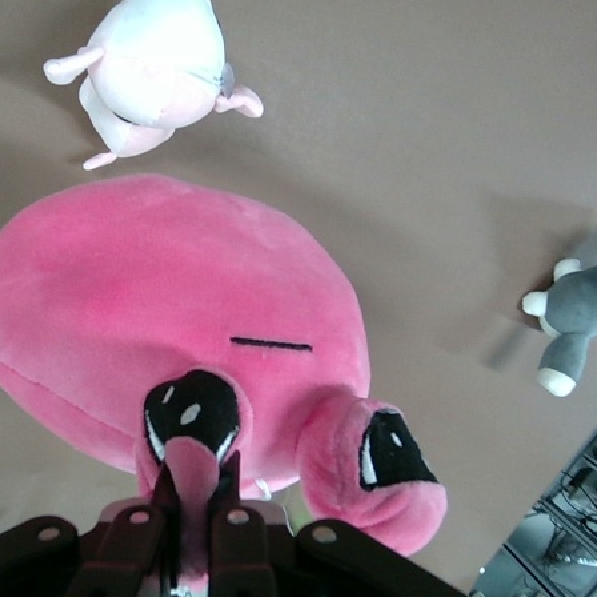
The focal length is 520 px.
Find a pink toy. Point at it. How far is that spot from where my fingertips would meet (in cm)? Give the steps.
Where the fingertips would meet: at (200, 498), depth: about 16.4 cm
Pink toy: at (165, 320), depth: about 18.8 cm
Forward = object depth - fingertip depth = 18.8 - 16.4 = 2.4 cm
Right of the fingertips: about -1.4 cm
Down from the fingertips: about -5.6 cm
Straight-line distance = sqrt(forward^2 + right^2 + down^2) = sqrt(2.4^2 + (-1.4)^2 + (-5.6)^2) = 6.3 cm
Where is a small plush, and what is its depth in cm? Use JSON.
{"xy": [159, 73], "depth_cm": 36.6}
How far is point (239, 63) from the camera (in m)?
0.534
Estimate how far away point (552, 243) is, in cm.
79.1
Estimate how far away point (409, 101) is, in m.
0.615
